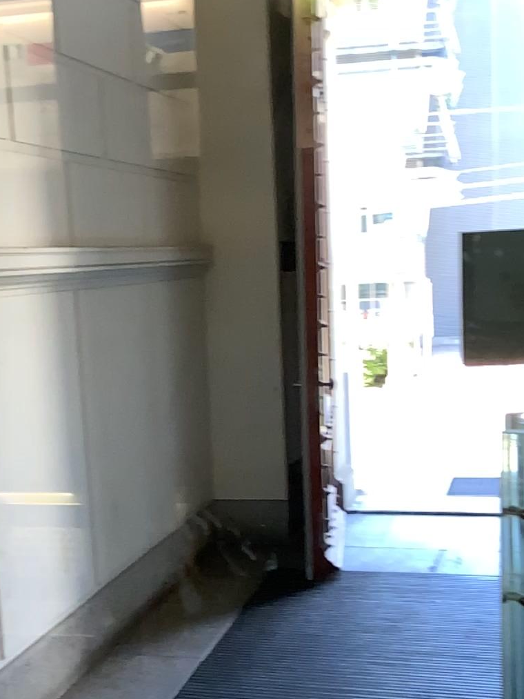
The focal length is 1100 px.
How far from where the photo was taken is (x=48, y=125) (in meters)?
4.48

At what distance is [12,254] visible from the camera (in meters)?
4.22

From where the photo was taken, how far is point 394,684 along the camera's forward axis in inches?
175

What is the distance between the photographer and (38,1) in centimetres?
441

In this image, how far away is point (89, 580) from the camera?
188 inches

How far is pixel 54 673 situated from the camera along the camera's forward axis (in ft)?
14.3

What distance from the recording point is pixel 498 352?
3353 mm

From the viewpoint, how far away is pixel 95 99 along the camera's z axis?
491 centimetres

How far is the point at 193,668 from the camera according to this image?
468cm
